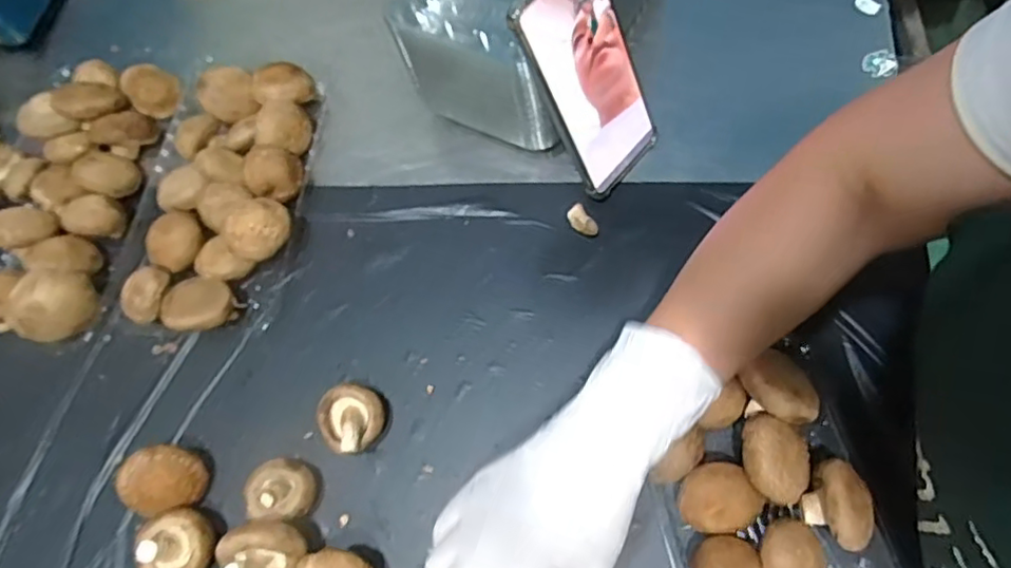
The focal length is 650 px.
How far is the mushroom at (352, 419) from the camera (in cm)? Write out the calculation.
Edges: (316, 418), (388, 418)
Real span: about 4.7 cm
Span in the image = 388 - 316 = 72 px
Depth = focal length * real span / span in the image = 650 * 4.7 / 72 = 42.4 cm
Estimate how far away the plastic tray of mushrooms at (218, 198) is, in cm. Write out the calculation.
Edges: (273, 63), (182, 332)
Real span: about 21.5 cm
Span in the image = sqrt((273 - 182)^2 + (332 - 63)^2) = 284 px
Depth = focal length * real span / span in the image = 650 * 21.5 / 284 = 49.2 cm
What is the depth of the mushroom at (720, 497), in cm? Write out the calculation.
Edges: (677, 501), (764, 501)
Real span: about 5.2 cm
Span in the image = 764 - 677 = 87 px
Depth = focal length * real span / span in the image = 650 * 5.2 / 87 = 38.9 cm
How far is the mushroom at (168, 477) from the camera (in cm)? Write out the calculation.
Edges: (114, 482), (210, 482)
Real span: about 6.1 cm
Span in the image = 210 - 114 = 96 px
Depth = focal length * real span / span in the image = 650 * 6.1 / 96 = 41.3 cm
